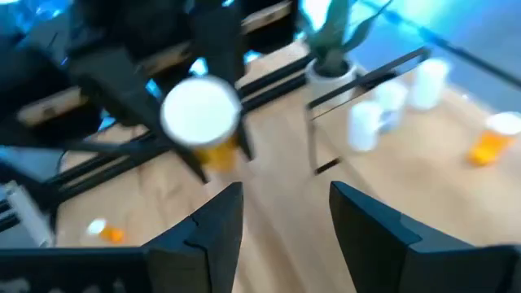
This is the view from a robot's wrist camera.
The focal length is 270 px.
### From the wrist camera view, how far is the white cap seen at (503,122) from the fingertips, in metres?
0.267 metres

